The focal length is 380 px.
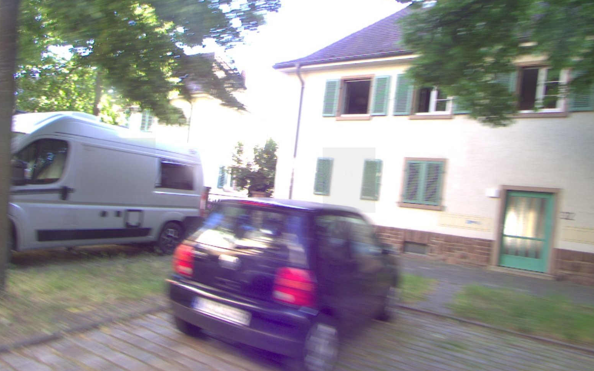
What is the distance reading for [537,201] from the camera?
36.5 feet

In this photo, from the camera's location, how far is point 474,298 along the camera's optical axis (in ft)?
22.1

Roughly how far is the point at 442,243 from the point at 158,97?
9.74 meters

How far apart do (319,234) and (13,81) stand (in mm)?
3270

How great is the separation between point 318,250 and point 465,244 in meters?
9.95

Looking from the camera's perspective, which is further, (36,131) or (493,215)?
(493,215)

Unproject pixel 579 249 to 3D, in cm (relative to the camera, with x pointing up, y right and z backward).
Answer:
(-165, 751, -1049)

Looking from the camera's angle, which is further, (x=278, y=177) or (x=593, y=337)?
(x=278, y=177)

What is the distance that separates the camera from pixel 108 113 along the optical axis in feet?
48.0

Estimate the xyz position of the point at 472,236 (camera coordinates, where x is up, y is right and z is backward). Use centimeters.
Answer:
(-150, 524, -1168)

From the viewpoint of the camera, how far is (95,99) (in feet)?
43.9

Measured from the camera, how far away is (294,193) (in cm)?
1463

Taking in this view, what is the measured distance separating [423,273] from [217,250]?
6.53 m

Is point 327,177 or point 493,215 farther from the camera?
point 327,177

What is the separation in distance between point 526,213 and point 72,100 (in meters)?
16.0

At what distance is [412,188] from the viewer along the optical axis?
12586mm

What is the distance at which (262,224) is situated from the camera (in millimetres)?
4259

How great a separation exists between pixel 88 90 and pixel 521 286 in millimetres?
15409

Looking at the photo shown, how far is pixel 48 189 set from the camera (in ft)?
18.4

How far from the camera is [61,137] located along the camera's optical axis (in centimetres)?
585

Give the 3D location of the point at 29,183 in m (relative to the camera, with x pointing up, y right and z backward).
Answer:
(0.04, -3.90, -5.32)

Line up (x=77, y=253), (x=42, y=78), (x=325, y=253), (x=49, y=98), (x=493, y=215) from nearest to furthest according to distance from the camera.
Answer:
(x=325, y=253), (x=77, y=253), (x=493, y=215), (x=42, y=78), (x=49, y=98)

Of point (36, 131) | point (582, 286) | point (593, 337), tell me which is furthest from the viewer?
point (582, 286)
